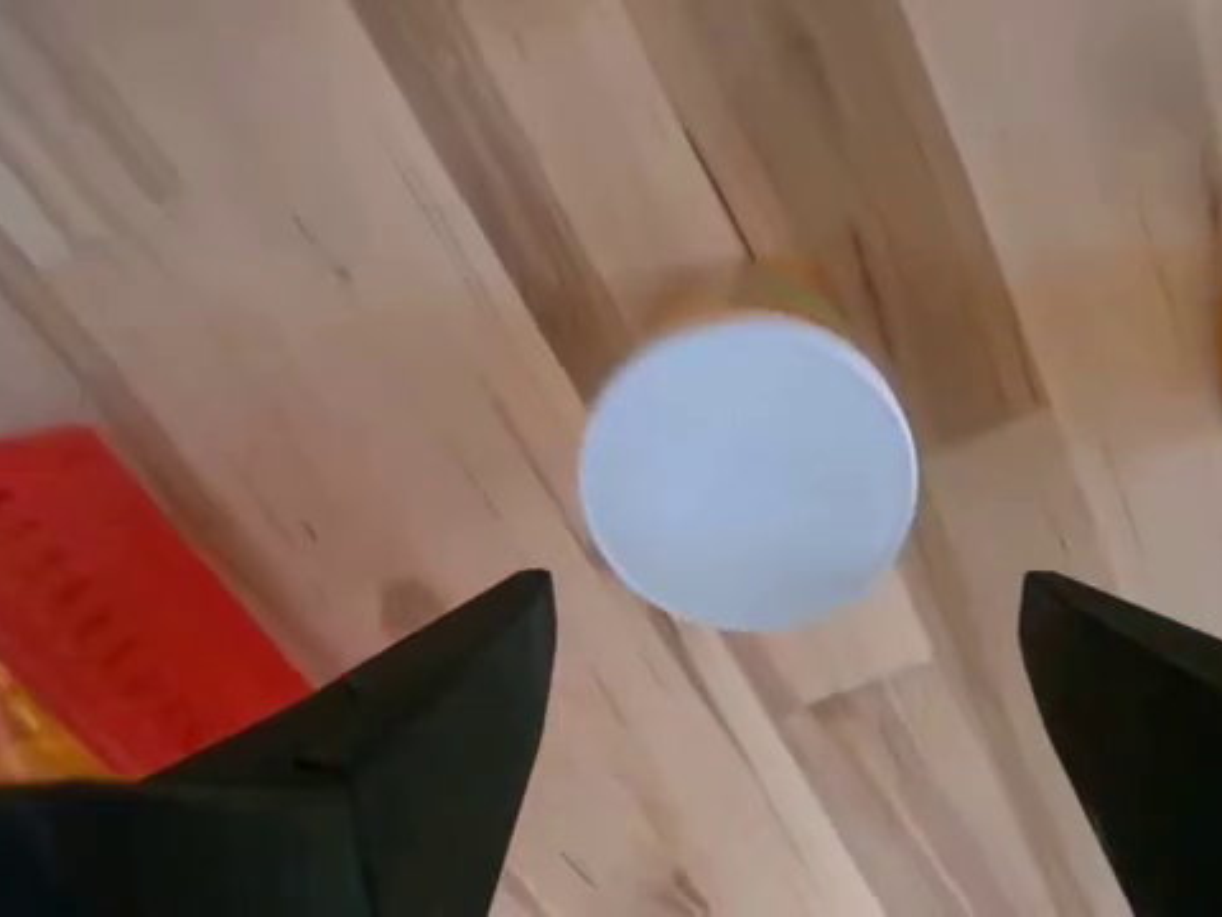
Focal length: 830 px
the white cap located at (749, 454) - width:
4.4 centimeters.
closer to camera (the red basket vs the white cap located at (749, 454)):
The white cap.
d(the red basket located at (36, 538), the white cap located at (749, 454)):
14.0 centimeters.
